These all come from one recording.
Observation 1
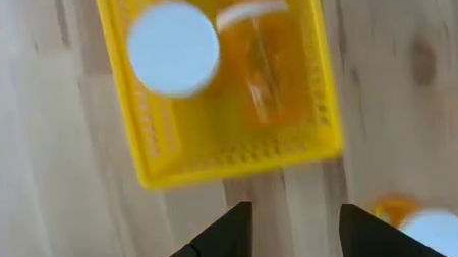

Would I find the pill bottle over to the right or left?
right

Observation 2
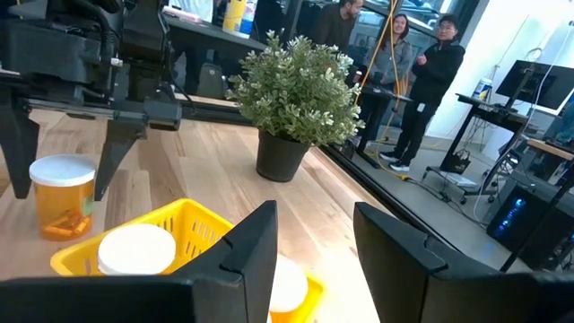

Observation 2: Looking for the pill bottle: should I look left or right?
left

